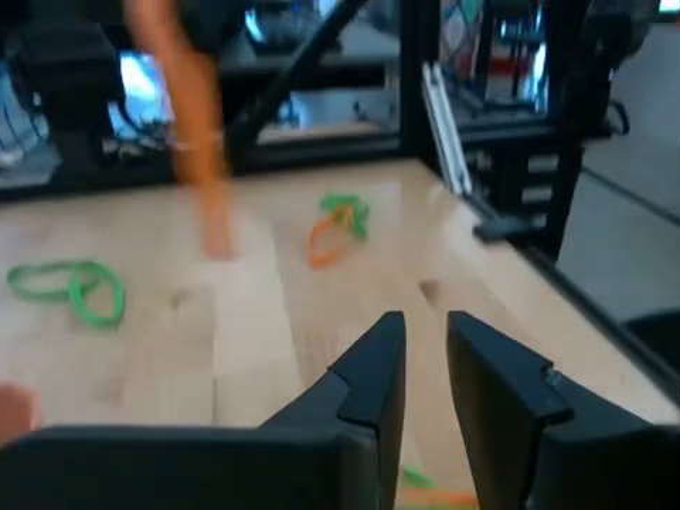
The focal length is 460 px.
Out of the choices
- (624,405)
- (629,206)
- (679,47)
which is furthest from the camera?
(679,47)

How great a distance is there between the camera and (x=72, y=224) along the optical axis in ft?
1.46

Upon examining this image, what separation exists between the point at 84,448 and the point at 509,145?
0.59 m

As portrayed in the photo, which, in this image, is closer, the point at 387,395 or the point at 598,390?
the point at 387,395

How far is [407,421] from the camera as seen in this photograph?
0.745ft

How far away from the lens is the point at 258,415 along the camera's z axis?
23.8cm

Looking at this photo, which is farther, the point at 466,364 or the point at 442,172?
the point at 442,172

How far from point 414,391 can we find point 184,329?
6.03 inches

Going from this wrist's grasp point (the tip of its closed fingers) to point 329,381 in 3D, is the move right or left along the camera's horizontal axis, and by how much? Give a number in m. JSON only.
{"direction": "left", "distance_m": 0.022}

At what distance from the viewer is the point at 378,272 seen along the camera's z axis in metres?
0.34

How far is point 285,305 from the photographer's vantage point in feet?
1.05

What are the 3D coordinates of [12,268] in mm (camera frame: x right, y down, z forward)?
(-250, 10, 375)

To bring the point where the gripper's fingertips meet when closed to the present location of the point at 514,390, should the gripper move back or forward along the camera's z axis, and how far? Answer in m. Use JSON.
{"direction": "back", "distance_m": 0.043}

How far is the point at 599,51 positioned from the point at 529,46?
10.864ft

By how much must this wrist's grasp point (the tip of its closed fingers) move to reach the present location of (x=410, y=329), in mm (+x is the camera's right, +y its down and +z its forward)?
(24, 27, 180)

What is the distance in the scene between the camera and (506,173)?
1.891 ft

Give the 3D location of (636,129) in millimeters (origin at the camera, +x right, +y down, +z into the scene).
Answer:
(2202, -934, 3195)

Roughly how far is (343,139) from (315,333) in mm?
340

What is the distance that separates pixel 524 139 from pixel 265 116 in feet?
1.05

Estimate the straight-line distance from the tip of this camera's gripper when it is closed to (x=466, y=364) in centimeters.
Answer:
2.0

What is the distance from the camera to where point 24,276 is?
37.0cm

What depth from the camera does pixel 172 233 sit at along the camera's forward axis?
0.42m

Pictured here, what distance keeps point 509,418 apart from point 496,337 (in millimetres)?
22

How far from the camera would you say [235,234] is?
41.2 centimetres

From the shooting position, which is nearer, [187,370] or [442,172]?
[187,370]

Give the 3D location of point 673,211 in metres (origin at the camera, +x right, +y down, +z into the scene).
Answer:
(1.613, -0.210, 2.061)

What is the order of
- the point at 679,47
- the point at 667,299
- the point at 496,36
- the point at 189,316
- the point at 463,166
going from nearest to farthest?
the point at 189,316
the point at 463,166
the point at 667,299
the point at 679,47
the point at 496,36
